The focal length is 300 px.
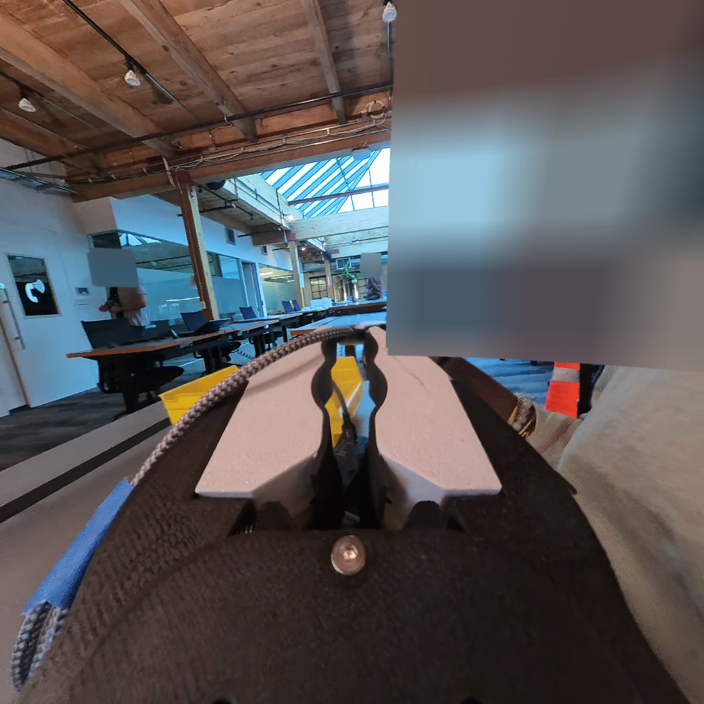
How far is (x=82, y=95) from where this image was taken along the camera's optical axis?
115.55 inches

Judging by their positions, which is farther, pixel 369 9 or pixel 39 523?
pixel 369 9

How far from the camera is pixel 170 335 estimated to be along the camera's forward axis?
271.2cm

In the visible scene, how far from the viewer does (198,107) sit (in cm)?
365.8

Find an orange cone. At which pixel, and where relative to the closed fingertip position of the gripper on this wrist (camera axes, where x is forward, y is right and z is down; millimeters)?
(563, 388), offset (1154, 929, 172)

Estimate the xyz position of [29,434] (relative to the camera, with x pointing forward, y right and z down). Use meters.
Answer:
(2.837, -3.094, 0.794)

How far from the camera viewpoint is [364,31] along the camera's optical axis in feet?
9.474

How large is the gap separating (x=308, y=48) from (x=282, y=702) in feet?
14.181

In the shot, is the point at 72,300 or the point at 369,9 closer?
the point at 369,9

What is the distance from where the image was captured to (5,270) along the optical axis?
3746 millimetres

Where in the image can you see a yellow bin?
(190, 396)

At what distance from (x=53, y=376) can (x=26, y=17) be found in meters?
3.813

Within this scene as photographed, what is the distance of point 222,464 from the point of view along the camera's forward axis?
6.9cm

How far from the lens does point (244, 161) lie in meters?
4.173

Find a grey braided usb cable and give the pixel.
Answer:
(213, 396)

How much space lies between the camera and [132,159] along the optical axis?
14.287 ft

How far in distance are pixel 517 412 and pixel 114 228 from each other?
6.165 metres

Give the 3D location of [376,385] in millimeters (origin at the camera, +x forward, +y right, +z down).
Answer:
(103, 9, 12)

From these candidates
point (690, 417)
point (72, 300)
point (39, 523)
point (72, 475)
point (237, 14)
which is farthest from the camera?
point (72, 300)

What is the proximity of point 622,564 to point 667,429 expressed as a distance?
0.266ft
